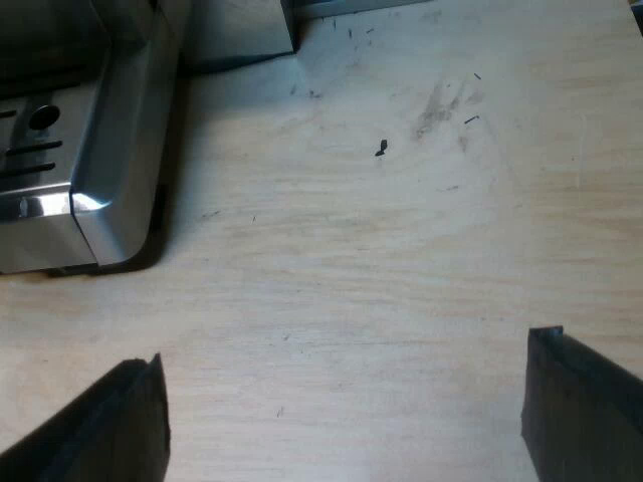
- In the actual world, point (109, 458) is how far from point (262, 378)? I need it in cm.
= 22.1
- Point (318, 390): more than 20 cm from the lens or not? Yes or no?
= yes
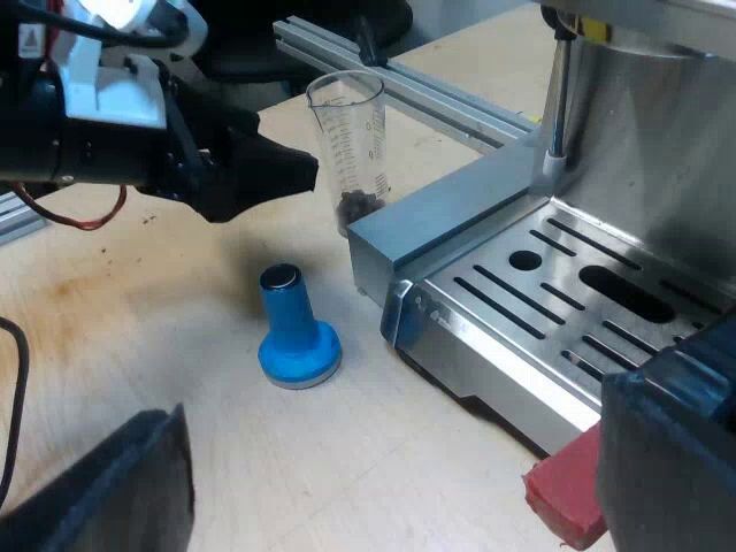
- In the actual world, point (629, 186) is how far from point (472, 519)? I need it in cm.
= 20.3
- Point (628, 150): more than 28 cm from the lens or not? Yes or no?
= yes
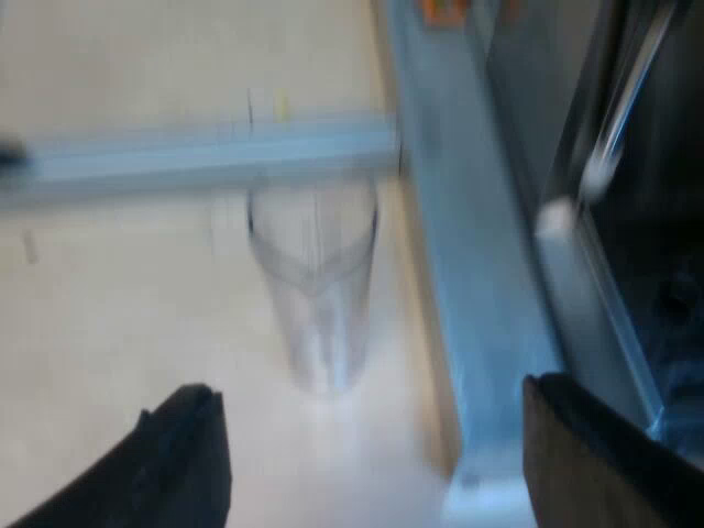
- In the actual world, point (275, 443) is how far from point (391, 391)? I need it in cm.
= 6.5
- Point (440, 195): more than 25 cm from the lens or not? Yes or no?
= yes
